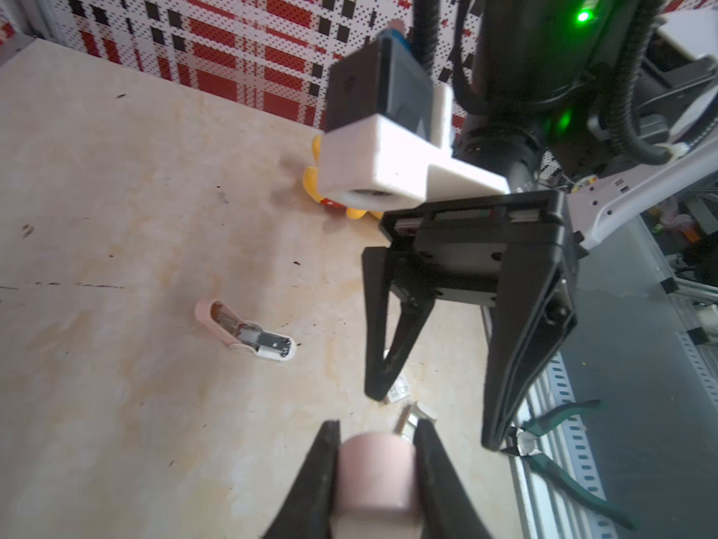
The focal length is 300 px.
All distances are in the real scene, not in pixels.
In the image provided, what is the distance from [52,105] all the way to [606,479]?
865mm

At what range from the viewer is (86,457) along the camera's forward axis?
0.268 metres

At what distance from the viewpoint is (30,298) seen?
0.311 metres

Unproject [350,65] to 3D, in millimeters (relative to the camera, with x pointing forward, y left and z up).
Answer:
(104, 2, 65)

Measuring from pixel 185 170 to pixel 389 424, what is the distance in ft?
1.342

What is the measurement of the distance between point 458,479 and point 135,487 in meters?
0.313

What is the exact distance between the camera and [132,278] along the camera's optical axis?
0.345 m

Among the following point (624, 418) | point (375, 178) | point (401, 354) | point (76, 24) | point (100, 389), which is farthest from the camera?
point (76, 24)

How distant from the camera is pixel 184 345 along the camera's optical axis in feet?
1.077

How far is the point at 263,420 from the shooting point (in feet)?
1.035

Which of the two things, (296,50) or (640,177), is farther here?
(296,50)

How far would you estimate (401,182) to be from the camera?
10.1 centimetres

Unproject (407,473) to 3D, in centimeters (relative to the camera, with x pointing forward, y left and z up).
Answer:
(7.3, -1.2, -4.5)

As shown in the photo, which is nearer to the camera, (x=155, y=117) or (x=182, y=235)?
(x=182, y=235)

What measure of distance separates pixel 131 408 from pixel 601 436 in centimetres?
57.6

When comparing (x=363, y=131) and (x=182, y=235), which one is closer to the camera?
(x=363, y=131)

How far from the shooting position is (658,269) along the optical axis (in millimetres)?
679

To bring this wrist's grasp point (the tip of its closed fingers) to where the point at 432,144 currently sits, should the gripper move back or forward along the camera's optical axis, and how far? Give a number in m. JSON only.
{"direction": "forward", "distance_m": 0.019}

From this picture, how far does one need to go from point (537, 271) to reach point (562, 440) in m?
0.406

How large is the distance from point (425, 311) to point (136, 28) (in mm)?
640

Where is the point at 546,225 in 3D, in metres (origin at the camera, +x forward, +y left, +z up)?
(0.122, -0.078, 0.017)

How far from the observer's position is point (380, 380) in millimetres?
166

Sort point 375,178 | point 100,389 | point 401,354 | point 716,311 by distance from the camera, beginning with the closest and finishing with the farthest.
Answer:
point 375,178 → point 401,354 → point 100,389 → point 716,311

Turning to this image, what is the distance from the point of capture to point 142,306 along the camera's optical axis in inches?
13.18

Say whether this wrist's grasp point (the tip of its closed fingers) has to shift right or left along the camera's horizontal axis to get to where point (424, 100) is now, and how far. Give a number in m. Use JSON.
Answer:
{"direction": "right", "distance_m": 0.019}

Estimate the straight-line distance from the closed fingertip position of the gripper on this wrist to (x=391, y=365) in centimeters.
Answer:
8.3

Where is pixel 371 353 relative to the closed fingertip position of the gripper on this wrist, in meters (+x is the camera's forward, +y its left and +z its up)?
(0.070, -0.003, 0.007)
